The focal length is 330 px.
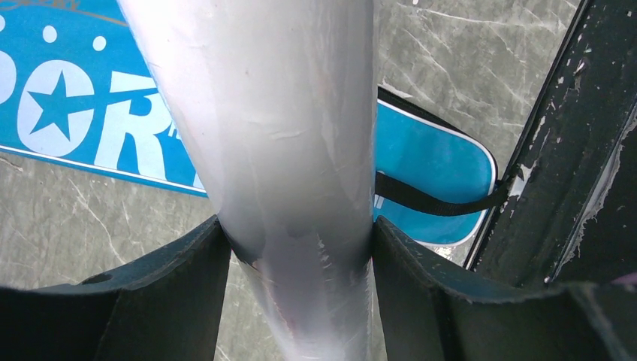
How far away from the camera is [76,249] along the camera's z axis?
362mm

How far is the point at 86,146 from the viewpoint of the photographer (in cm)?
34.1

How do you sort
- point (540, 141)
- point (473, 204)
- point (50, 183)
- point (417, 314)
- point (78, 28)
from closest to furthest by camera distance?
1. point (417, 314)
2. point (473, 204)
3. point (540, 141)
4. point (78, 28)
5. point (50, 183)

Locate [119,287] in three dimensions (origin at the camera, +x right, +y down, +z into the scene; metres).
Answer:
(-0.039, 0.021, 0.063)

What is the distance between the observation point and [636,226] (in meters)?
0.272

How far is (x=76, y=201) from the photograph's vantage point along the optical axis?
361mm

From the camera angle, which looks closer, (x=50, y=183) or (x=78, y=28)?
(x=78, y=28)

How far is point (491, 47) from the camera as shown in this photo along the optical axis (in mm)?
292

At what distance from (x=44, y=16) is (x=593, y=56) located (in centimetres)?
54.2

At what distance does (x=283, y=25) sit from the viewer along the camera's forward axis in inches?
2.68

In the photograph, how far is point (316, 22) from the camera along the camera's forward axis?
70 mm

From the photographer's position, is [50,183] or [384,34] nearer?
[384,34]

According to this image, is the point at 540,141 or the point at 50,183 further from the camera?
the point at 50,183

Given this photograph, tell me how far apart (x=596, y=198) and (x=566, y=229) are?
3.5 centimetres

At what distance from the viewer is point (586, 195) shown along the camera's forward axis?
0.917ft

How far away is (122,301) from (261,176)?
0.043 m

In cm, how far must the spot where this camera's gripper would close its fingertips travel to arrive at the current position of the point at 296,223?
5.0

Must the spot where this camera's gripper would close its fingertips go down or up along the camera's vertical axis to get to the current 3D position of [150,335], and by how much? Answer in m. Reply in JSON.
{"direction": "down", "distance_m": 0.017}

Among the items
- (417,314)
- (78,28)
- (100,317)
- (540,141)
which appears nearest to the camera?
(100,317)

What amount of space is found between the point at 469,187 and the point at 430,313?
232mm

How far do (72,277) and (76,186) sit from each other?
0.340ft

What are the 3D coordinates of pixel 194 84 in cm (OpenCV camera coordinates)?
(-2.9, -2.3, 7.6)

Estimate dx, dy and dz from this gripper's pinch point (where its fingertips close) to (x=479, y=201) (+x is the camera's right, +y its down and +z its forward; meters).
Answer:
(0.138, -0.002, 0.114)

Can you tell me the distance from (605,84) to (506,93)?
7.8 centimetres

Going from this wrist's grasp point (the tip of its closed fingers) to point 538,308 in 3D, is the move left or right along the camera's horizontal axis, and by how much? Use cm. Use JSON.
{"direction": "right", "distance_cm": 3.5}

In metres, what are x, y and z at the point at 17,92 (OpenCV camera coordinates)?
(-0.331, -0.100, 0.354)

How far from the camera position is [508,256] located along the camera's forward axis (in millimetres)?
292
